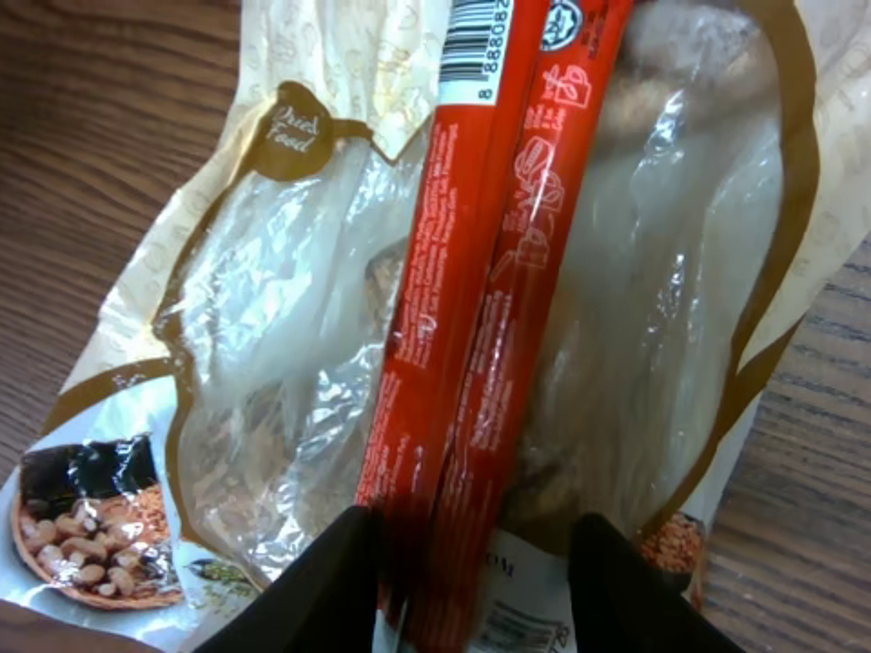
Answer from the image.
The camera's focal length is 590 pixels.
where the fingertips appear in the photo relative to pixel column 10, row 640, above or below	above
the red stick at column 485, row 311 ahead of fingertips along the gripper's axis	0.009 metres
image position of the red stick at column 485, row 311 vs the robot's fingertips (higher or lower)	higher
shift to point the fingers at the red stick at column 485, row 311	right 0.001 metres, up 0.036 metres
